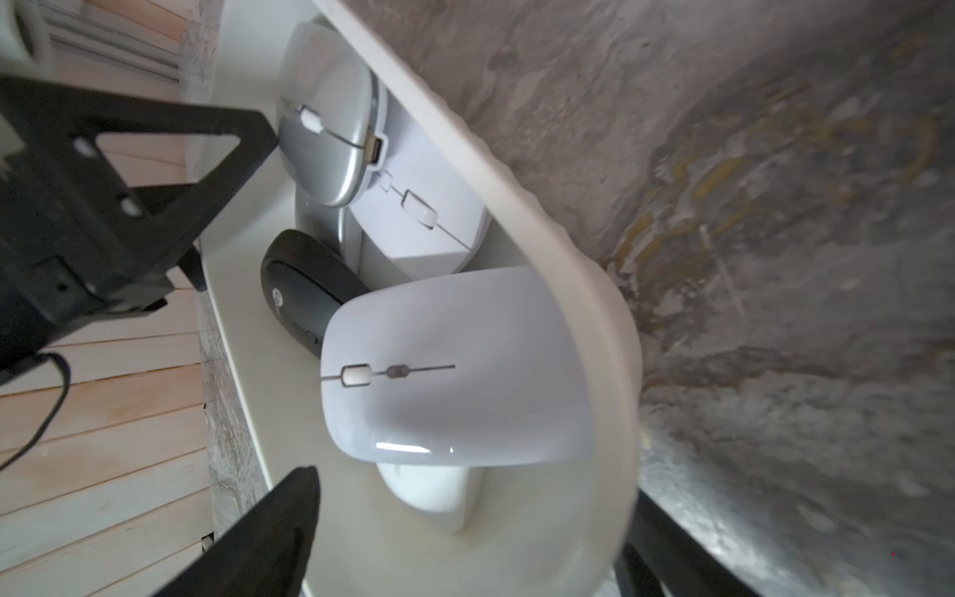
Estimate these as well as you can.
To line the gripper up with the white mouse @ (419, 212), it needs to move 0.7 inches to the left.
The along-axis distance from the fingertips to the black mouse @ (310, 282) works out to 3.4 inches.
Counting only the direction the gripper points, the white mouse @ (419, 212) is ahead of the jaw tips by 3.2 inches.
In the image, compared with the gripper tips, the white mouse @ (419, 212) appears higher.
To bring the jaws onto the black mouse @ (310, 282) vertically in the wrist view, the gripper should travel 0.7 inches up.
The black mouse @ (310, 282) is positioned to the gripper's left.
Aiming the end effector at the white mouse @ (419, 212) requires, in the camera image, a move up.
